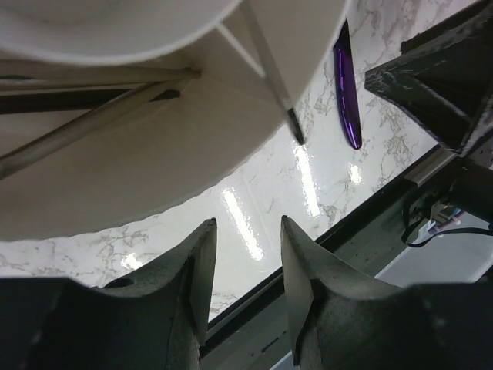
[request] Which side of the fingers is the purple knife located at (x=347, y=94) on, and how far over? Roughly is fine.
[reply] right: 8cm
[request] how far in front of the tool tip is the purple knife located at (x=347, y=94), along the approach
Roughly is fine.
[reply] 12cm
